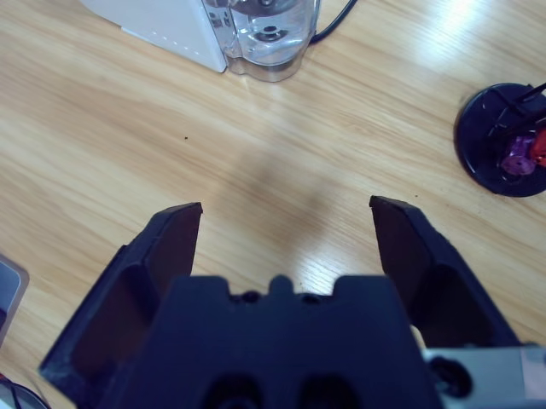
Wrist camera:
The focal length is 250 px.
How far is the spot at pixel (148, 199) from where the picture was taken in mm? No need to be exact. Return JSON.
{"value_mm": 250}
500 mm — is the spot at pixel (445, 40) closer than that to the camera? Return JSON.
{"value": true}
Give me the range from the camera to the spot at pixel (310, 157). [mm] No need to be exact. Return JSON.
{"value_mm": 247}
